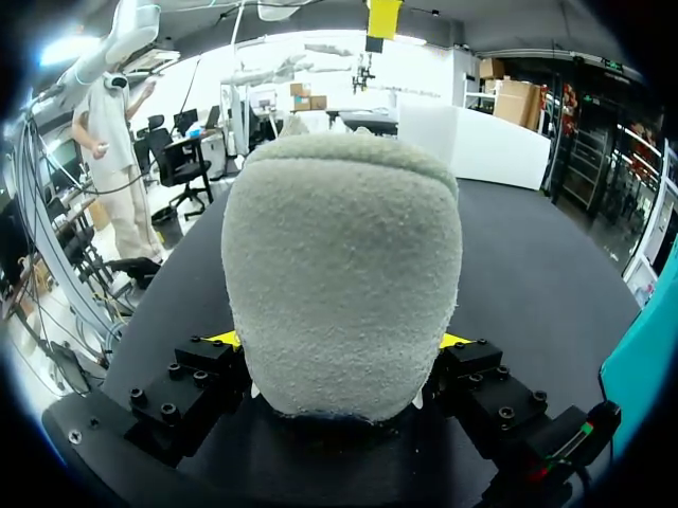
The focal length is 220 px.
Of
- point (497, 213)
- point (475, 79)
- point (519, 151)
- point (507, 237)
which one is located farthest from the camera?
point (475, 79)

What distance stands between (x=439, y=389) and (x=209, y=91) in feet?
17.239

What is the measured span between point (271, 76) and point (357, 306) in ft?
6.381

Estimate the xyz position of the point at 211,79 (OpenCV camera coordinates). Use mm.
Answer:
(-2607, -3422, 2963)

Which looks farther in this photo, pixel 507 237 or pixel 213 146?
pixel 213 146

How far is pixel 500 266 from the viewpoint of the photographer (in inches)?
7.19

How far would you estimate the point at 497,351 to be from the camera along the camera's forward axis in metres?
0.062

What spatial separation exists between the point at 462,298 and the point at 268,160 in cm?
16.5

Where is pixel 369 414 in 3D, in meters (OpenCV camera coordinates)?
(0.010, 0.058, 0.063)

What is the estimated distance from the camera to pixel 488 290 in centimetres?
15.9

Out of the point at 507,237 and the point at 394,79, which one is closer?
the point at 507,237

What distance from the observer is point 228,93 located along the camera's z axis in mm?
1450

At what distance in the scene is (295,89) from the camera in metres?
3.220

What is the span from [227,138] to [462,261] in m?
2.260

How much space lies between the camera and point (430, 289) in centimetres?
5.4

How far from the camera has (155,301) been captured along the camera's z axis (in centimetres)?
14.6

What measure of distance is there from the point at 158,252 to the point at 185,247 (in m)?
1.407

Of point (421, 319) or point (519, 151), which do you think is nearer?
point (421, 319)

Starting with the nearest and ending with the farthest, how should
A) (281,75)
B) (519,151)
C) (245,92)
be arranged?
1. (519,151)
2. (281,75)
3. (245,92)

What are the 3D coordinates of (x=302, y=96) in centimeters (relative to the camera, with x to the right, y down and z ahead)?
(-69.0, -275.2, 332.1)

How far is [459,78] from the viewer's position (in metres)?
3.179

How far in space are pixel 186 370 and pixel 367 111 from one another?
2538 millimetres

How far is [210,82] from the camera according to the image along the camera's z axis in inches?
117.82
